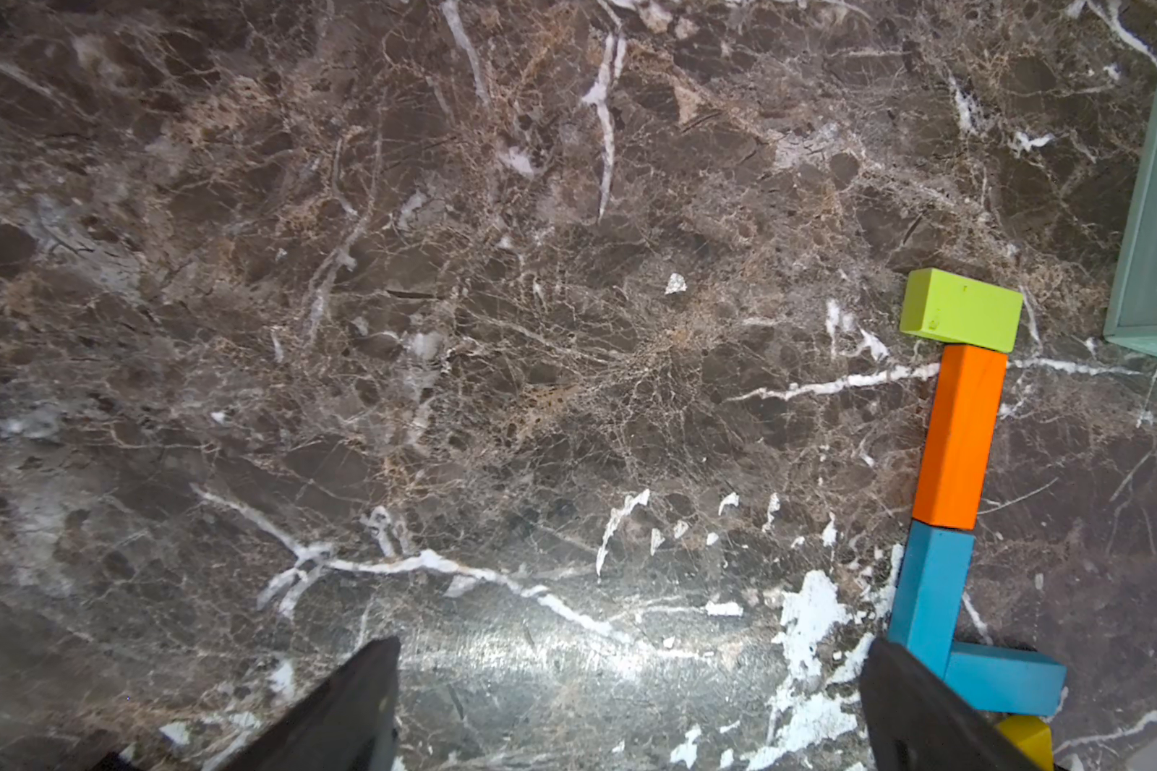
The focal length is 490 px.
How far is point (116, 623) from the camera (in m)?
0.180
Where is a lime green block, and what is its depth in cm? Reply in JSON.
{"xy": [958, 309], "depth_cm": 24.6}
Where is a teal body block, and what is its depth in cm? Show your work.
Pixel: (933, 571)
Opposite edges: (896, 590), (961, 605)
Size in the image = √((961 − 896)² + (605 − 590)²) = 67 px
True size ≈ 3.5 cm
Depth = focal length × true size ÷ size in the image = 490 × 3.5 ÷ 67 = 25.6 cm
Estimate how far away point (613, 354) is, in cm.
21.8
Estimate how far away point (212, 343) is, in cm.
18.0
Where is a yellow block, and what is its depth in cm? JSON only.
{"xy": [1035, 733], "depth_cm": 28.5}
